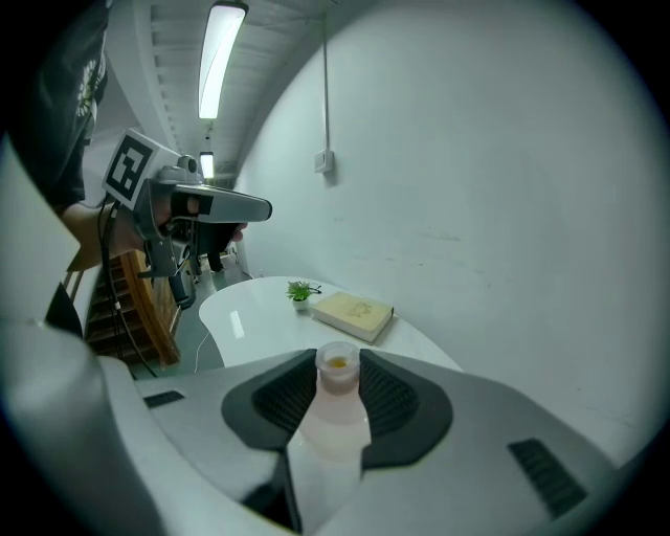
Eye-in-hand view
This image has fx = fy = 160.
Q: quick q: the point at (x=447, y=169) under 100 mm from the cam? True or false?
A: false
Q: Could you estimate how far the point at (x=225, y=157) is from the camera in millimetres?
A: about 2450 mm
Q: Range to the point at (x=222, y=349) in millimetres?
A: about 362 mm
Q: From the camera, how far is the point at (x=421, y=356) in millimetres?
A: about 315 mm
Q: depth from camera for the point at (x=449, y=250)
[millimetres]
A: about 360 mm
